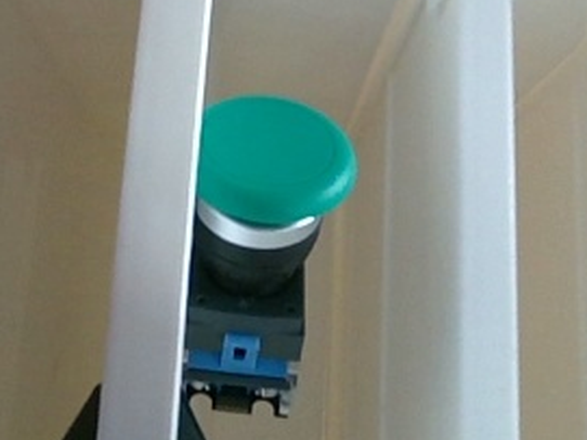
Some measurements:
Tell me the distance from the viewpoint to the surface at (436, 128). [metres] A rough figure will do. Its depth is about 0.21m.
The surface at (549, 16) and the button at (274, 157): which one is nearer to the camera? That's the button at (274, 157).
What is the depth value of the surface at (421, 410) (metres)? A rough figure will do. Around 0.21m.
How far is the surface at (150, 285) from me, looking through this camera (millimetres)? 136mm.
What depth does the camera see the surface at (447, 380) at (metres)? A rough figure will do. It's 0.19m away.
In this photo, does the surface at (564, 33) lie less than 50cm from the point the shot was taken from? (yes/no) yes
